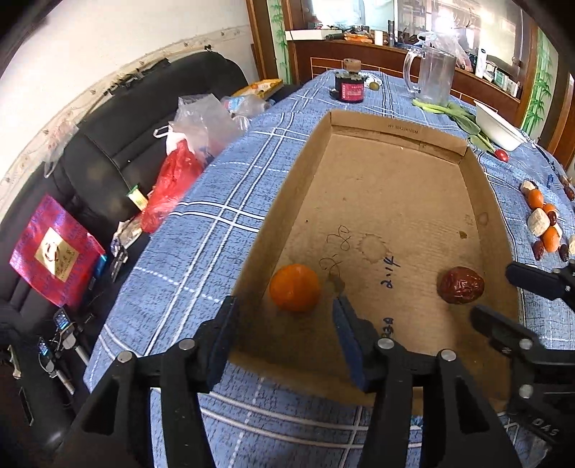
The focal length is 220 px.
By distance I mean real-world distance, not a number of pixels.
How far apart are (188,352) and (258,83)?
1367 millimetres

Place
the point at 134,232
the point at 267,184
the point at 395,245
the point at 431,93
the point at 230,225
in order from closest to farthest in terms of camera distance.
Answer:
the point at 395,245 → the point at 230,225 → the point at 267,184 → the point at 431,93 → the point at 134,232

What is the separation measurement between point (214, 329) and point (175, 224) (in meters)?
0.16

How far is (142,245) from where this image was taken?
618 millimetres

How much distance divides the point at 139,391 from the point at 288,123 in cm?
34.1

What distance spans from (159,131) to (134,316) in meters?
0.88

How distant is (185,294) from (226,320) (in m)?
0.09

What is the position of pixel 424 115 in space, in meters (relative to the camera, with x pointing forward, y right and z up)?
(0.321, 0.273, 0.250)

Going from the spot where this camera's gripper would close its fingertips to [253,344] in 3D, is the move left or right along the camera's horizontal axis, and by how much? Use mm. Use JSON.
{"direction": "left", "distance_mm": 23}

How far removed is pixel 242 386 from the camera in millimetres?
123

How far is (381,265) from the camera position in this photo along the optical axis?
6.40 inches

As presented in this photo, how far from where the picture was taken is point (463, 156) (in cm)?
21.6

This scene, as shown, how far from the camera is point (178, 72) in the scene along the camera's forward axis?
72.2 cm

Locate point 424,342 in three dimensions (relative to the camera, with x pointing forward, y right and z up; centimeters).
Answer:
(12.4, 9.9, -7.2)

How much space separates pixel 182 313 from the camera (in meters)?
0.15

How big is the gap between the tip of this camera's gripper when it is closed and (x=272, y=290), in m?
0.01

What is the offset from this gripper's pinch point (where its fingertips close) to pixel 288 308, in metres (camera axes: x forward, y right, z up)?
(0.008, 0.001, -0.008)

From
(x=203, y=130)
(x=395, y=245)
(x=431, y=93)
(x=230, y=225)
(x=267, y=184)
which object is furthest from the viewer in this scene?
(x=203, y=130)

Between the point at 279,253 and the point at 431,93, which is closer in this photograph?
the point at 279,253

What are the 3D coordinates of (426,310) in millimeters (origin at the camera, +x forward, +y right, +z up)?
(137, 105, -51)

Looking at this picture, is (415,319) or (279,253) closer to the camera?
(415,319)

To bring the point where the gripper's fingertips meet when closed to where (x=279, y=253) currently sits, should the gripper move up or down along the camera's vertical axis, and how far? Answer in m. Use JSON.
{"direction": "up", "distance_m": 0.026}

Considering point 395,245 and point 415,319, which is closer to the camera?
point 415,319

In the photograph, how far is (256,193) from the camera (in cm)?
22.1

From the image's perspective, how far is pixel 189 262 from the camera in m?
0.18

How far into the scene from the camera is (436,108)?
324mm

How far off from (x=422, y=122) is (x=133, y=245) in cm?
86.2
